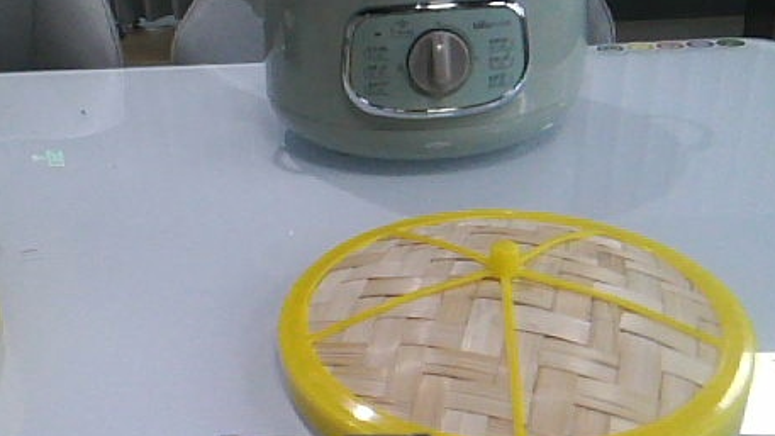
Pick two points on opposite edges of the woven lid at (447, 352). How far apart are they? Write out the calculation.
True span ≈ 20.2 cm
Endpoints: (281, 339), (749, 376)
Span in the image = √((749 - 281)² + (376 - 339)²) = 469 px
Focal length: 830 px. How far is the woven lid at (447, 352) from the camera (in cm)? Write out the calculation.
Depth = focal length × true span / span in the image = 830 × 20.2 / 469 = 35.7 cm
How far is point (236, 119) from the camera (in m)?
0.712
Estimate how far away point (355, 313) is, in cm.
39.6
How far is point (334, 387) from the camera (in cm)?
36.0
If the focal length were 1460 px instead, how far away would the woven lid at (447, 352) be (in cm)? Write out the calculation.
Depth = focal length × true span / span in the image = 1460 × 20.2 / 469 = 62.9 cm
